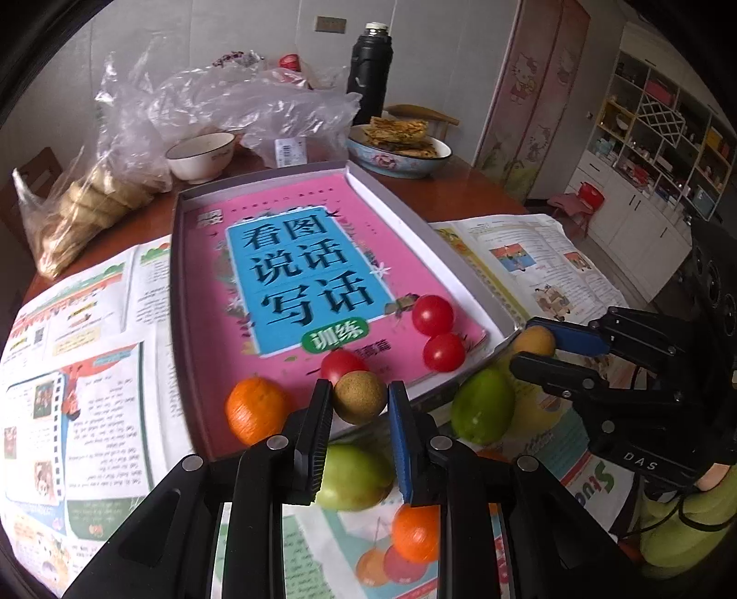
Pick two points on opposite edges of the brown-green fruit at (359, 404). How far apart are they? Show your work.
Actual size ≈ 2.3 cm
Edges: (358, 424), (362, 371)
Size in pixels = √((362 - 358)² + (424 - 371)²) = 53 px
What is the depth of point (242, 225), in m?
0.277
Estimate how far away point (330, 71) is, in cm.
53.5
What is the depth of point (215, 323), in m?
0.197
